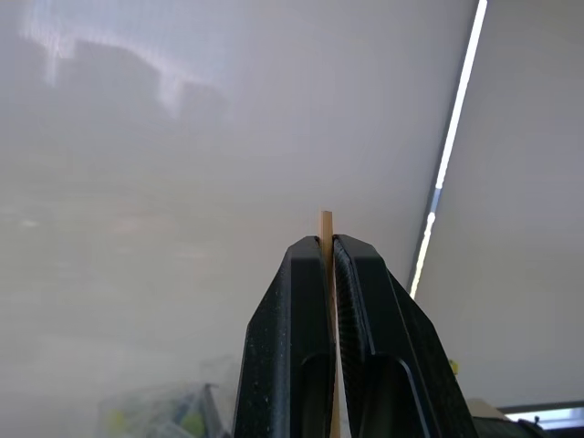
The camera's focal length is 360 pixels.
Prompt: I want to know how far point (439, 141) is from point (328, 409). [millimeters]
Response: 672 mm

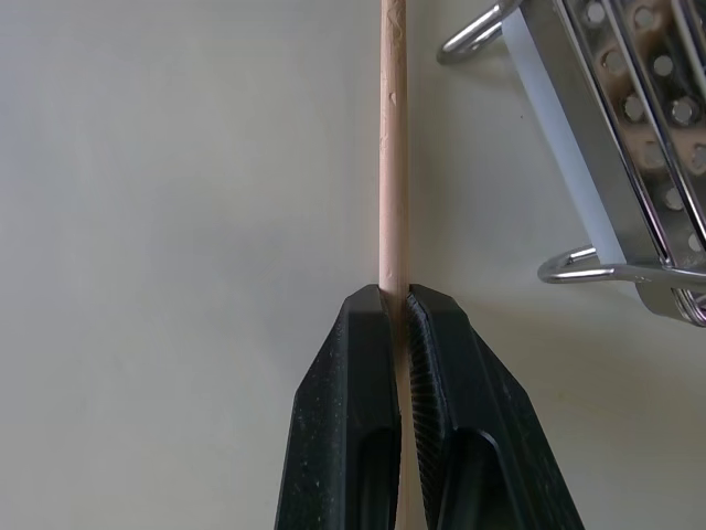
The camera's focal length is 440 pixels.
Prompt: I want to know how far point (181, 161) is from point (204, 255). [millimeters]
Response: 24 mm

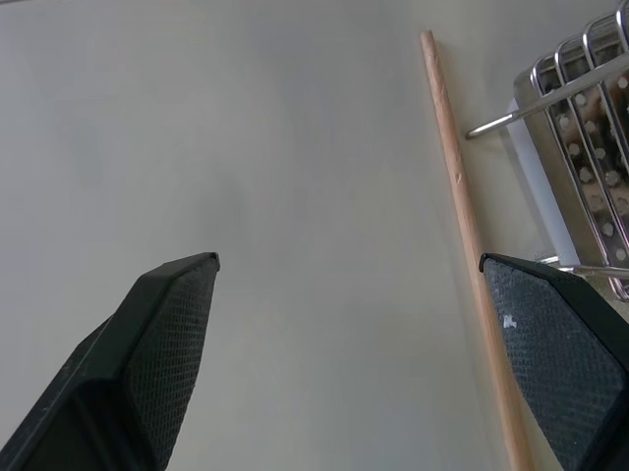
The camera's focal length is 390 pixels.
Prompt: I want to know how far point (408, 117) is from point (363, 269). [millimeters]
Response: 61 mm

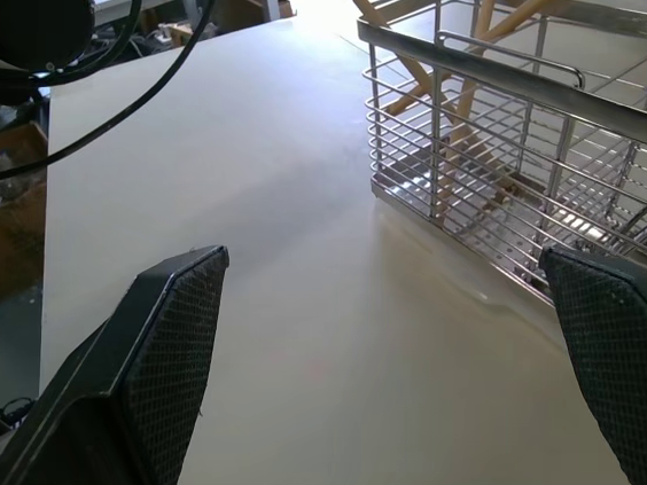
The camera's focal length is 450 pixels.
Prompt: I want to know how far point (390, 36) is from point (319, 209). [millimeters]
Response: 155 mm

